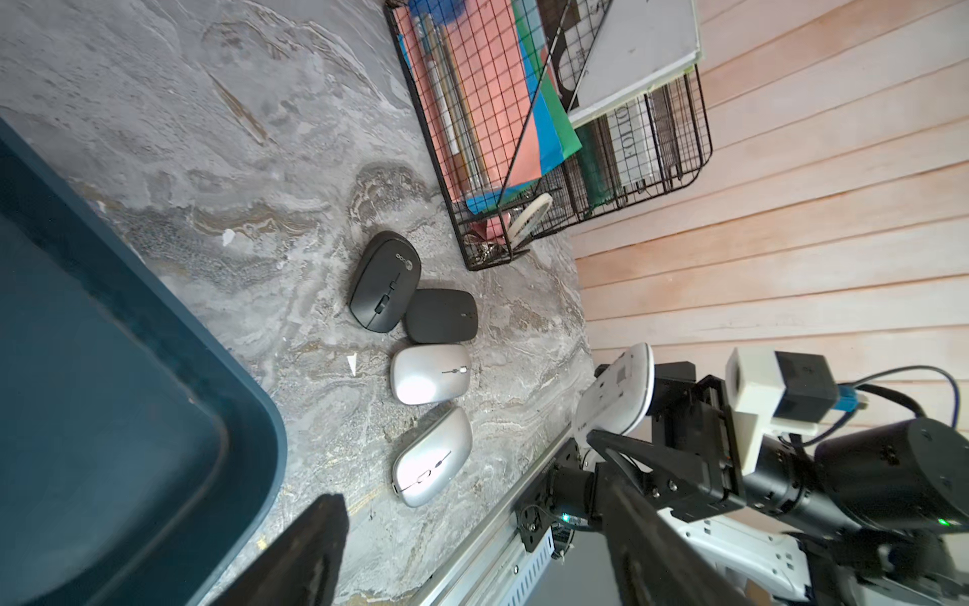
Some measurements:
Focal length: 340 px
- Where is the silver mouse near (432, 459) left-right relative to the gripper fingers, and how far? Answer in a sentence.
- The side-to-side move that centers the gripper on the silver mouse near (432, 459) is 4.3 cm left.
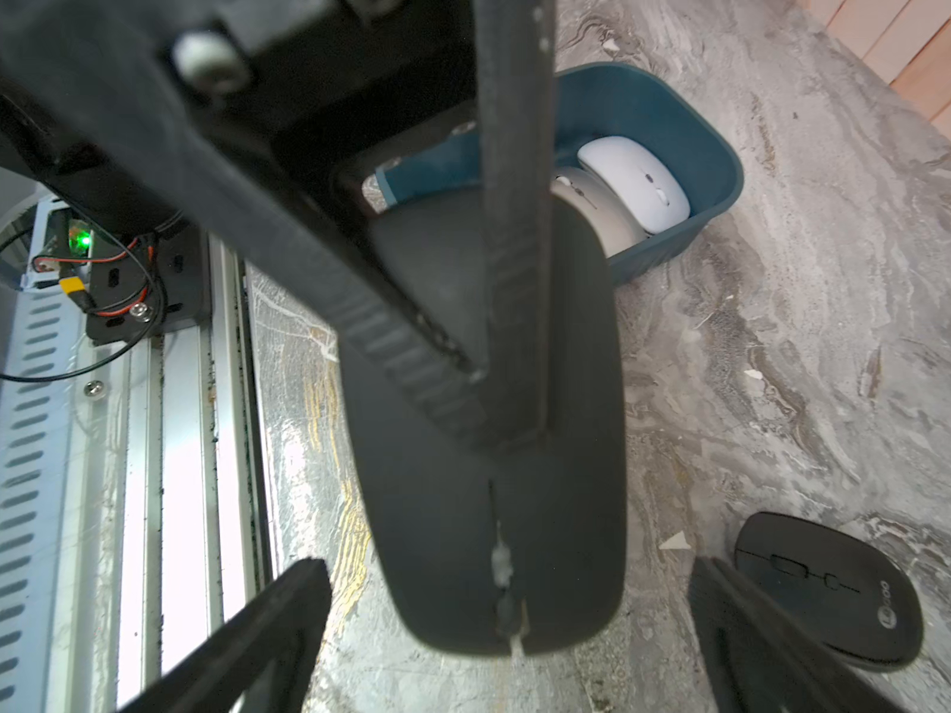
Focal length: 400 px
- Where is the black mouse near (838, 585) left-right relative to the gripper fingers, and how far? Answer in a sentence.
- The side-to-side move that centers the gripper on the black mouse near (838, 585) is 17.0 cm right.
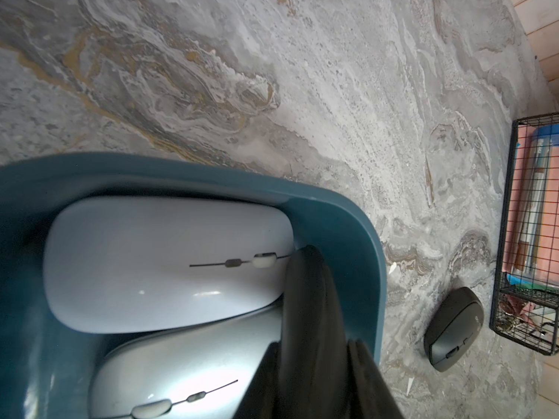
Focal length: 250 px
- Where is the mouse near (151, 263) left-right relative to the gripper fingers, and how far? Answer in a sentence.
- The side-to-side move that centers the gripper on the mouse near (151, 263) is 7.1 cm left.
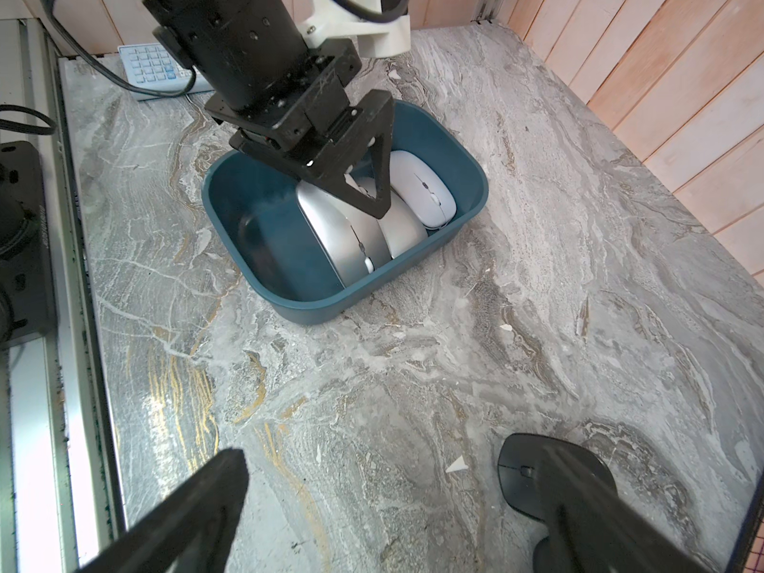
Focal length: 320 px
- Where is the silver computer mouse near (347, 229) left-right relative to the gripper fingers, and how far? Answer in a sentence.
- The side-to-side move that centers the gripper on the silver computer mouse near (347, 229) is 4.5 cm left.
